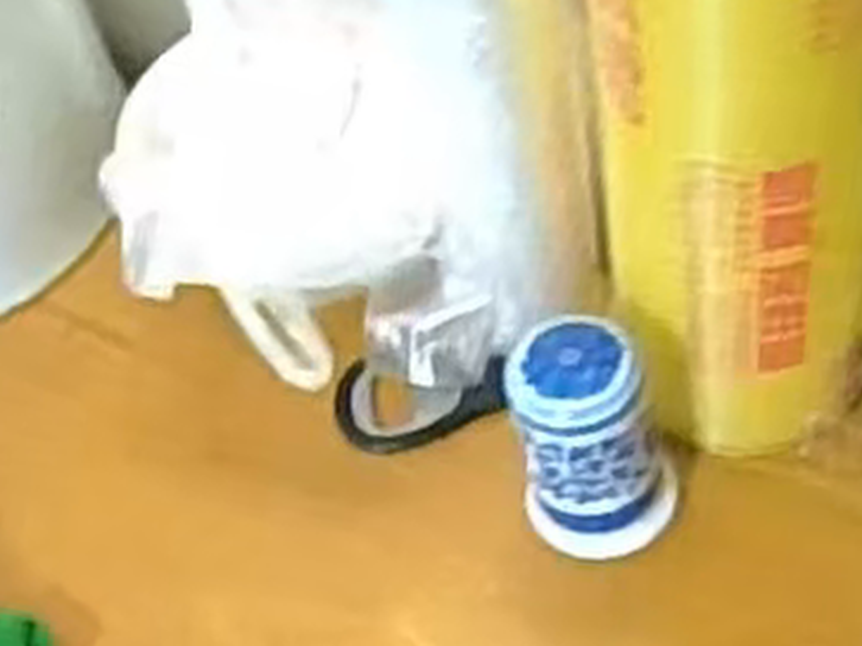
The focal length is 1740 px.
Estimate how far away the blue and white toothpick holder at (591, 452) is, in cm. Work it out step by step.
Endpoints: (568, 315), (613, 561)
Physical span ≈ 8.4 cm
Span in the image = √((613 - 568)² + (561 - 315)²) = 250 px
Distance from the camera = focal length × physical span / span in the image = 1740 × 8.4 / 250 = 58.5 cm
